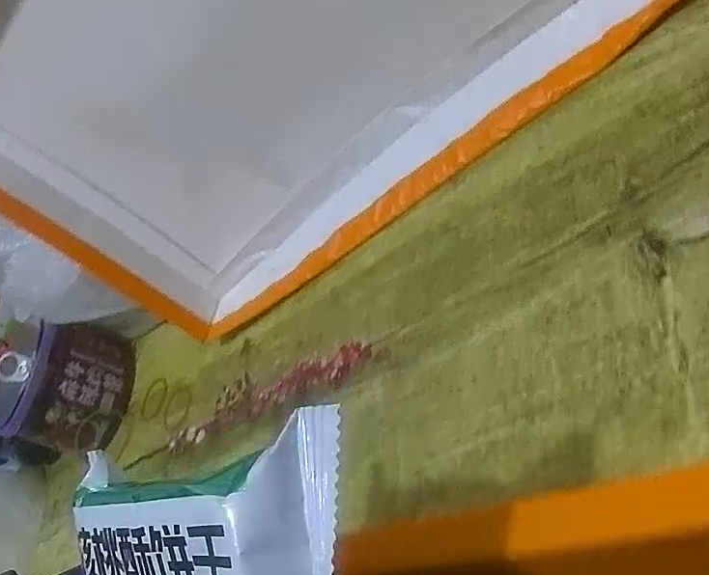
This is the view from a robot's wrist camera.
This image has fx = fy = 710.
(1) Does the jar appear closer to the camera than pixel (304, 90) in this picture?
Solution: No.
